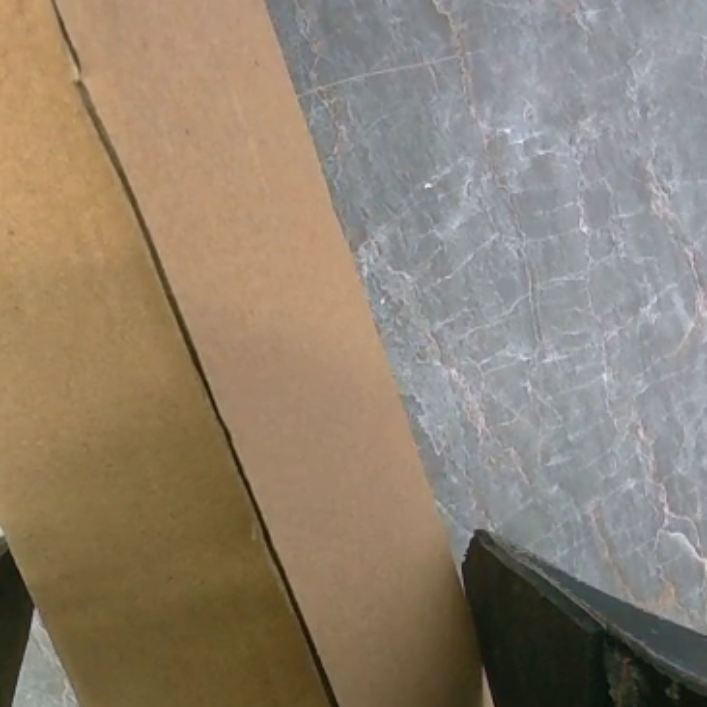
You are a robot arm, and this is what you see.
[request] my fingertips and the cardboard at column 89, row 178: how far apart? I need it in millimeters. Roughly is fine.
[reply] 80mm
